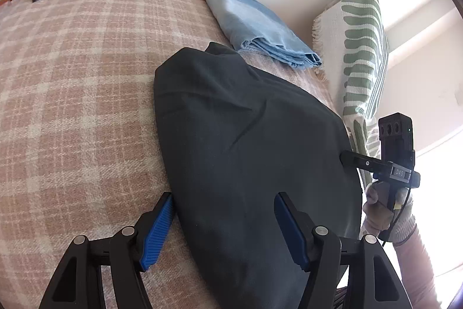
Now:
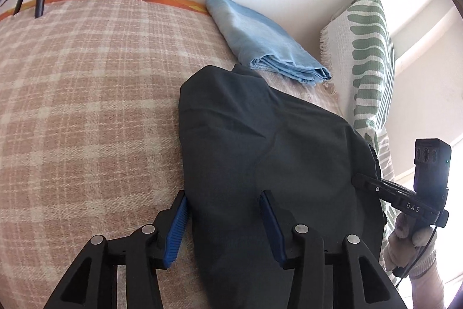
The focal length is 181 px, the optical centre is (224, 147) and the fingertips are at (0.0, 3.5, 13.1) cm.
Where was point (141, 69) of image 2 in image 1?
[136, 47]
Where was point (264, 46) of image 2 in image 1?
[255, 30]
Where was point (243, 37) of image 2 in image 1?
[236, 20]
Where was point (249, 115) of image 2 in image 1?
[229, 93]
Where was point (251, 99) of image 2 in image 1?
[230, 79]
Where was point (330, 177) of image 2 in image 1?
[315, 154]
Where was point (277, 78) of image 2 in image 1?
[267, 60]
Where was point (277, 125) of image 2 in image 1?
[257, 103]
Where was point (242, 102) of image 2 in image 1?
[221, 81]
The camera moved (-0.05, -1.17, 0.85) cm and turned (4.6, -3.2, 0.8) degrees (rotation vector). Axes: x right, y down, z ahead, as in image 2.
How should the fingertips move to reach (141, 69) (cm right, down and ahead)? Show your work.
In image 1: (136, 47)
Lens distortion: too large to triangulate
Estimated depth ≈ 15.5 cm
Right of the camera ≈ -8.4 cm
Down from the camera ≈ -7.8 cm
From the fingertips = (right, down, depth) - fingertips = (-8.4, -7.8, 15.5) - (0.0, 3.5, 13.1) = (-8.4, -11.3, 2.4) cm
Would the fingertips close on that exact spot? no
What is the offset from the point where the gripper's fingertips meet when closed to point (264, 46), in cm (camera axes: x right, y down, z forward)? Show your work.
In image 1: (255, 30)
Lens distortion: too large to triangulate
Estimated depth ≈ 22.1 cm
Right of the camera ≈ 5.6 cm
Down from the camera ≈ -14.0 cm
From the fingertips = (right, down, depth) - fingertips = (5.6, -14.0, 22.1) - (0.0, 3.5, 13.1) = (5.6, -17.5, 9.0) cm
Would the fingertips close on that exact spot? no
